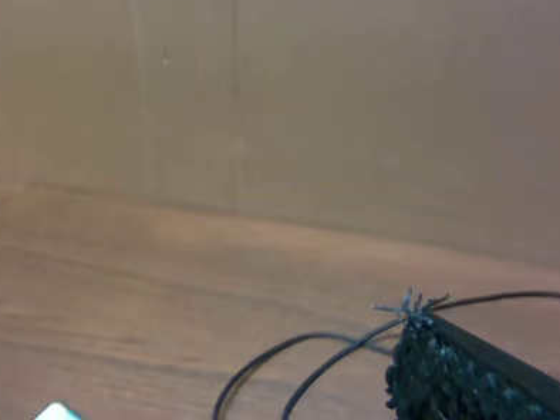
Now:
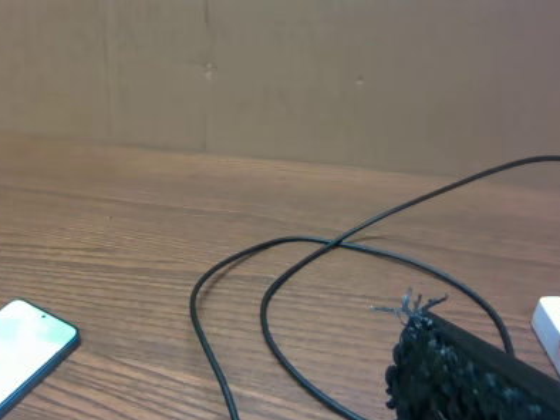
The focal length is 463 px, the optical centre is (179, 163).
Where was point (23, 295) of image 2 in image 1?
[60, 395]
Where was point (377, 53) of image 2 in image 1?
[409, 132]
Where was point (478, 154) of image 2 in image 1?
[515, 233]
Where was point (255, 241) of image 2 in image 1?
[280, 336]
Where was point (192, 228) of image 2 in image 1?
[219, 316]
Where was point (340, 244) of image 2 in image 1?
[365, 343]
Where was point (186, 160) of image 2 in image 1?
[217, 225]
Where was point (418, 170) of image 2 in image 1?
[451, 244]
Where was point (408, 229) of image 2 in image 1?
hidden
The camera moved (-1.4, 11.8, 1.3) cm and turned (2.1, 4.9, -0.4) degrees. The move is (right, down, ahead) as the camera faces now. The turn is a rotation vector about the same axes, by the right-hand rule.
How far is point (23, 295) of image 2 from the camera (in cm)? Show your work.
Same point in image 1: (60, 395)
Lens distortion: small
Without the rotation = (60, 395) rotated by (-2.1, -4.9, 0.4) degrees = (12, 422)
Shift in y = 422 − 295 = 127 px
Pixels from centre = 422 − 163 = 259 px
Depth = (focal length × move down − pixels from centre × move ahead) / shift = (463 × 11.8 − 259 × 1.3) / 127 = (5463.4 − 336.7) / 127 = 5126.7 / 127 = 40.4 cm
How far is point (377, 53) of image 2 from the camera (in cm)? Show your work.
Same point in image 1: (409, 132)
Lens distortion: small
Without the rotation = (409, 132) rotated by (-2.1, -4.9, 0.4) degrees = (361, 151)
Shift in y = 151 − 53 = 98 px
Pixels from centre = 151 − 163 = -12 px
Depth = (focal length × move down − pixels from centre × move ahead) / shift = (463 × 11.8 − (-12) × 1.3) / 98 = (5463.4 − (-15.6)) / 98 = 5479 / 98 = 55.9 cm
